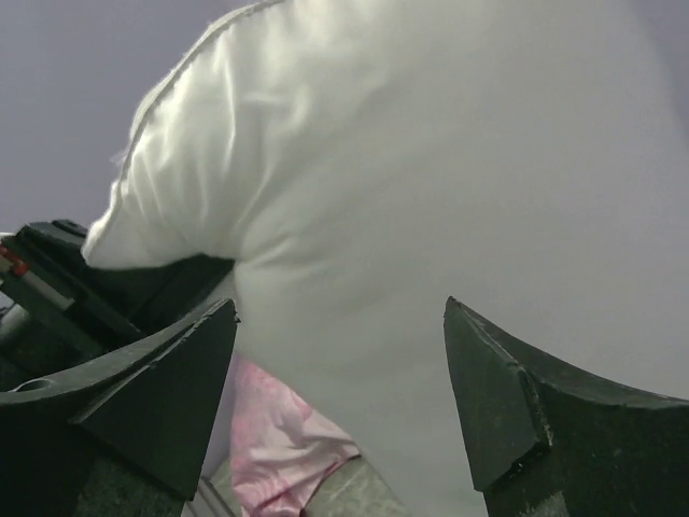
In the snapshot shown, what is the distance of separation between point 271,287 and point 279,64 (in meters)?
0.123

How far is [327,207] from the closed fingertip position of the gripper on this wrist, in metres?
0.098

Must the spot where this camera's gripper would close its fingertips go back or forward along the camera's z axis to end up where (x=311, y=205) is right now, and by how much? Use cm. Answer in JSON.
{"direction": "forward", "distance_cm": 8.6}

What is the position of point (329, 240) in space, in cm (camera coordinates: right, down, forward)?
(-1.3, -0.9, 24.1)

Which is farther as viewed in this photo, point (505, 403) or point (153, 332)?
point (153, 332)

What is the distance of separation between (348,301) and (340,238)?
0.126ft

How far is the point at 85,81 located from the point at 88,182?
17.1 cm

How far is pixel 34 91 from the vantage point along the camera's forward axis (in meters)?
0.670

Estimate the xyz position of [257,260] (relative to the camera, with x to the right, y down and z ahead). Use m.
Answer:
(-0.056, 0.002, 0.250)

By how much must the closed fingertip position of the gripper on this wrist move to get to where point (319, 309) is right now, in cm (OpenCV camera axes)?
(-1.5, 1.3, 10.5)

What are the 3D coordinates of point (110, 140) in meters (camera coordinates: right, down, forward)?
(-0.429, -0.204, 0.741)

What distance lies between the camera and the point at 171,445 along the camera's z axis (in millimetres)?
98

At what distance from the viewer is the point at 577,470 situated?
61 mm

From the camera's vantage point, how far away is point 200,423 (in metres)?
0.115

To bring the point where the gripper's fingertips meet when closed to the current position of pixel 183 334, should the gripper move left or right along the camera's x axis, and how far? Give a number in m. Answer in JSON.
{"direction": "left", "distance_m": 0.037}

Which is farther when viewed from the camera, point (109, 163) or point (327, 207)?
point (109, 163)

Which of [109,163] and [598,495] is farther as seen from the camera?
[109,163]

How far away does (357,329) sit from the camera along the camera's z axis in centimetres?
25.9

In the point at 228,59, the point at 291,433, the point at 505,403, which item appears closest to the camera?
the point at 505,403

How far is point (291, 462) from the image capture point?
0.703 metres

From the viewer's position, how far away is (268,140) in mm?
222

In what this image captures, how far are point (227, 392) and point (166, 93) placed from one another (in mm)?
794

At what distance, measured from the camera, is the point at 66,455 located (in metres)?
0.063

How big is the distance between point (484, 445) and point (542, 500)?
2.6 centimetres

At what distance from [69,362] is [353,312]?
0.569ft

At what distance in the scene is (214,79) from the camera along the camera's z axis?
0.217 metres

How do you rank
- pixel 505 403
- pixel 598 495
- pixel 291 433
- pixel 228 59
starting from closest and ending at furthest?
pixel 598 495 → pixel 505 403 → pixel 228 59 → pixel 291 433
